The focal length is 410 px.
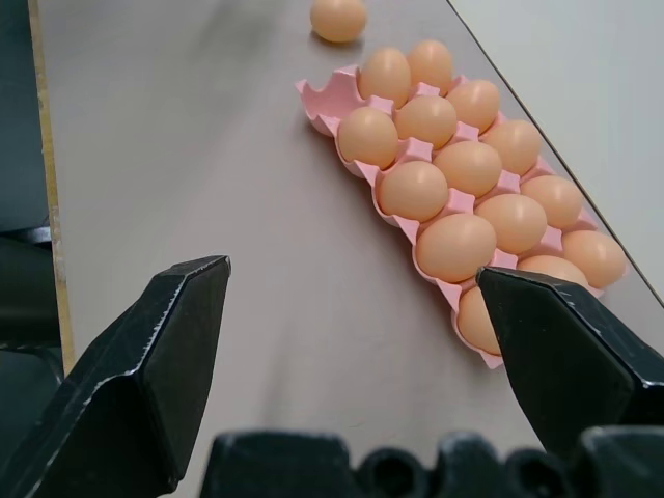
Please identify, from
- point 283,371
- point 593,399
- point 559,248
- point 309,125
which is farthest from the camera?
point 309,125

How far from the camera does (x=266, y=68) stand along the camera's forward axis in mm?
326

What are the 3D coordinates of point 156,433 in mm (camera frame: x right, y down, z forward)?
(-26, 28, 61)

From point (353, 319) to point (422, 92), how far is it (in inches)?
7.09

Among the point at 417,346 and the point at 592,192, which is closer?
the point at 417,346

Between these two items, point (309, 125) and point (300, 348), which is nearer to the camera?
point (300, 348)

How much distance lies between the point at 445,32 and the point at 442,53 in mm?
109

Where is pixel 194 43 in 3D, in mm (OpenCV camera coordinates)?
(-105, -163, 324)

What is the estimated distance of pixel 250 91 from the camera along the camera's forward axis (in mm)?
311

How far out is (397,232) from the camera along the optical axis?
0.924 ft

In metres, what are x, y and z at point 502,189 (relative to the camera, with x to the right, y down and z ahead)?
(0.116, -0.039, 0.270)

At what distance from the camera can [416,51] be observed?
12.57 inches

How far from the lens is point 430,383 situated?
0.763ft

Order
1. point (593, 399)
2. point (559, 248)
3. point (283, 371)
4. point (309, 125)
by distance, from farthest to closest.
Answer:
point (309, 125) → point (559, 248) → point (283, 371) → point (593, 399)

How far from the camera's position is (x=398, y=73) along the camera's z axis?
0.980 feet

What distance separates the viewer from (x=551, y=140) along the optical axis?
0.357 metres

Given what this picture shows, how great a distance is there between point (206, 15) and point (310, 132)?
0.481 ft

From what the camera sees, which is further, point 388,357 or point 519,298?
point 388,357

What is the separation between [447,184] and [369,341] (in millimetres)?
114

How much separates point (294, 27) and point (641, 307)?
354 millimetres

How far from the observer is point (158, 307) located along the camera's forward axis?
66 millimetres

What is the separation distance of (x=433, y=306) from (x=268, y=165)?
0.144m

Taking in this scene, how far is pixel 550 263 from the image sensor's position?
24.4 centimetres
